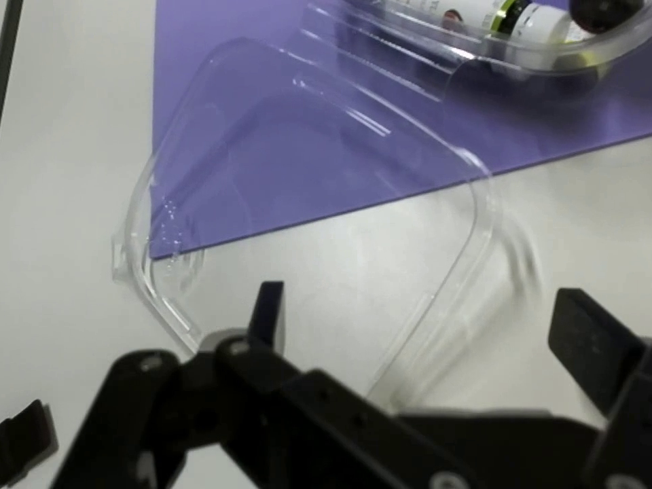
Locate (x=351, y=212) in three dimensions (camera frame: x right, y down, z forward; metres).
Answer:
(0.012, -0.015, 0.236)

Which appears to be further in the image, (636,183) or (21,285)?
(21,285)

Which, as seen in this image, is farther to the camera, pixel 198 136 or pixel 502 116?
pixel 198 136

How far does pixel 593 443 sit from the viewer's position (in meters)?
0.080

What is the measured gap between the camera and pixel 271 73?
0.925 feet

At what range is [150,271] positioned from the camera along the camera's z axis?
269 mm

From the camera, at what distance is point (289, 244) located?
0.797 ft

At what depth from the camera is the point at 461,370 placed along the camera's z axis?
198 mm

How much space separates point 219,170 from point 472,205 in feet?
0.449

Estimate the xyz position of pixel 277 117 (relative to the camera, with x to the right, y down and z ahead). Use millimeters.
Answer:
(-26, -69, 270)

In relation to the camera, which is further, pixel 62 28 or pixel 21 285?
pixel 62 28

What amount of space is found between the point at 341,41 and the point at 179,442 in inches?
8.89

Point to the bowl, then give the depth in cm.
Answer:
(542, 62), 18.6 cm

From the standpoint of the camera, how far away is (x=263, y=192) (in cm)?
25.8

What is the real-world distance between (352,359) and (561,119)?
5.38 inches

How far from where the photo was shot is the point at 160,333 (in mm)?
254

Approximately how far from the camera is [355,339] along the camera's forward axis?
8.52 inches
